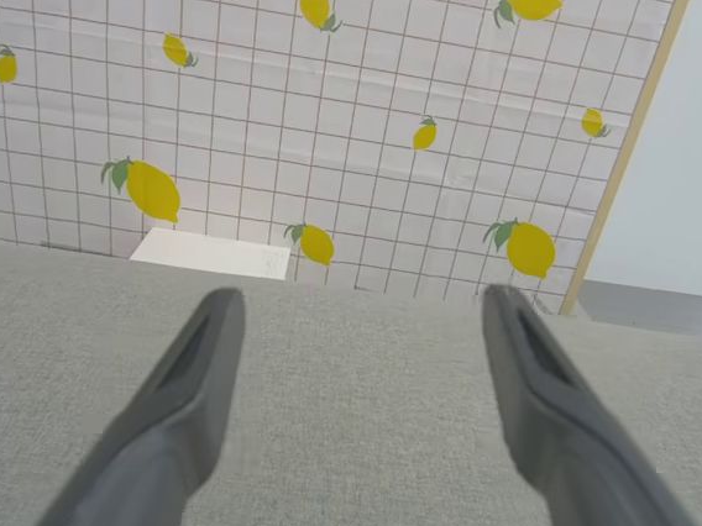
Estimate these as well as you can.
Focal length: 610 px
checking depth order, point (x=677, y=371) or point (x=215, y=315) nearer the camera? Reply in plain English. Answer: Looks like point (x=215, y=315).
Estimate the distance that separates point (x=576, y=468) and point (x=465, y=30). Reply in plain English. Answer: I get 829 millimeters.
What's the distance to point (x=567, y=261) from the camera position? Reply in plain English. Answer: 979 millimeters from the camera.
